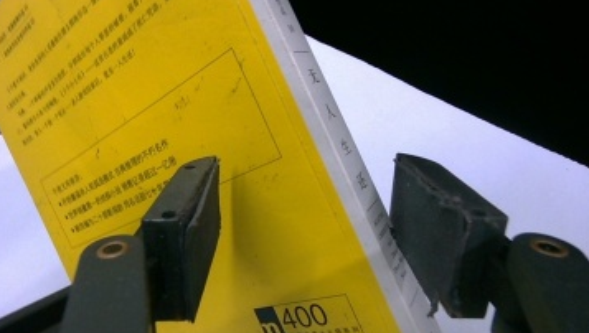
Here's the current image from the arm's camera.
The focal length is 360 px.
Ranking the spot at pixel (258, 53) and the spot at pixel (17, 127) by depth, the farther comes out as the spot at pixel (17, 127).
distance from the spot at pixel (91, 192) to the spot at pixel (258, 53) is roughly 9.9 centimeters
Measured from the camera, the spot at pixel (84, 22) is 12.8 centimeters away.
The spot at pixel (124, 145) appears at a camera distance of 13.5 centimeters.
